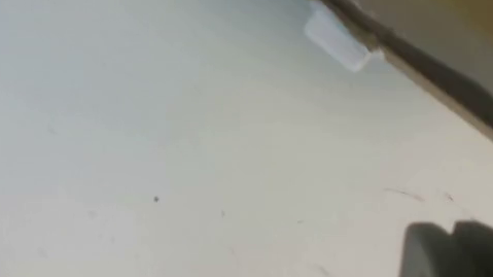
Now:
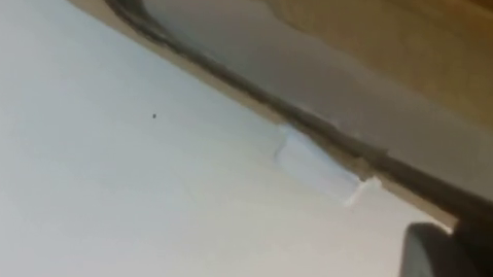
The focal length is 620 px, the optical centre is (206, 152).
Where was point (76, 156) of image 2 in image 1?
[100, 17]
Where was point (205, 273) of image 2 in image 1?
[210, 135]
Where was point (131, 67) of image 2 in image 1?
out of view
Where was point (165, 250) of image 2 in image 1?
[176, 112]
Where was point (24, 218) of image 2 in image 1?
[47, 68]
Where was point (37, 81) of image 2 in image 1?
out of view
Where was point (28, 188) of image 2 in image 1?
[52, 42]
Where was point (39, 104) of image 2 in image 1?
out of view
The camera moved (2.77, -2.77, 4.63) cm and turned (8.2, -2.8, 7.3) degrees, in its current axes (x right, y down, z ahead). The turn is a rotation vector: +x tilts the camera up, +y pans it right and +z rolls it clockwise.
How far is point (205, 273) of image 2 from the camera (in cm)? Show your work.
Match in image 1: (210, 135)
Lens distortion: small
Corrected for the turn = (210, 135) rotated by (-8.2, 2.8, -7.3) degrees = (244, 222)
Parallax in y = 222 - 273 = -51 px
Pixels from centre = 222 - 152 = 70 px
Depth = (focal length * move down - pixels from centre * move ahead) / parallax = (620 * (-2.77) - 70 * 4.63) / (-51) = (-1717.4 - 324.1) / (-51) = -2041.5 / (-51) = 40.0 cm
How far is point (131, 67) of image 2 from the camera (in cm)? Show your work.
Match in image 1: out of view, so can't triangulate
Estimated depth: about 46.5 cm
